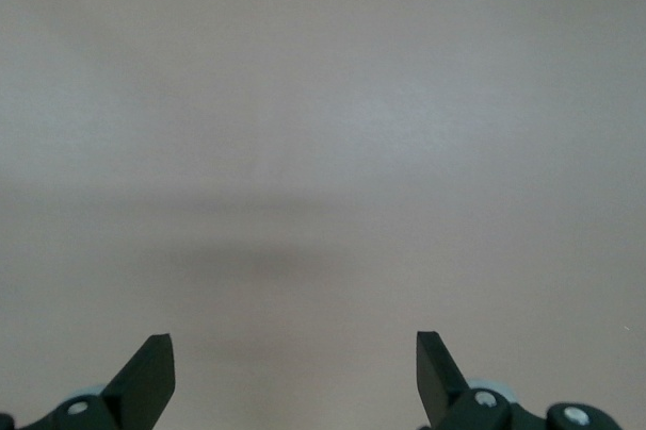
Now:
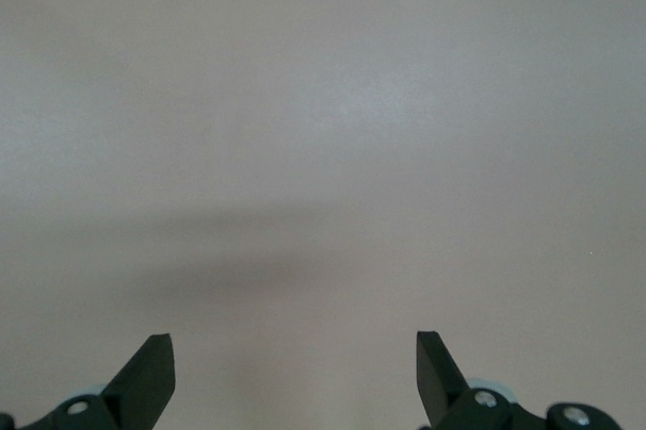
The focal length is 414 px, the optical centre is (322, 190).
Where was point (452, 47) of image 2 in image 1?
[503, 107]
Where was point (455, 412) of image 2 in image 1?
on the gripper
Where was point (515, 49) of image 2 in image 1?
[567, 115]
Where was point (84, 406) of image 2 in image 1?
on the gripper
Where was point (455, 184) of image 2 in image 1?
[492, 243]
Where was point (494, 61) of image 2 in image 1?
[544, 125]
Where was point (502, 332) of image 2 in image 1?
[525, 397]
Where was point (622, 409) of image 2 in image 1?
out of view
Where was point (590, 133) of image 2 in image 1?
[636, 206]
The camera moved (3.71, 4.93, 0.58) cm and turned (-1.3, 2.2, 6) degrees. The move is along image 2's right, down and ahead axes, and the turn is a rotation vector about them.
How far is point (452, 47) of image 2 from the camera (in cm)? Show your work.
In image 1: (503, 107)
Lens distortion: small
Without the rotation = (503, 107) rotated by (1.3, -2.2, -6) degrees = (475, 81)
Parallax in y = 81 − 47 = 34 px
Pixels from centre = 81 − 190 = -109 px
Depth = (focal length × move down − pixels from centre × move ahead) ÷ parallax = (414 × 4.93 − (-109) × 0.58) ÷ 34 = (2041.02 − (-63.22)) ÷ 34 = 2104.24 ÷ 34 = 61.9 cm
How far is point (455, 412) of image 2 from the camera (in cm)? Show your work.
In image 1: it moves with the camera, so can't triangulate
Estimated depth ≈ 10.4 cm
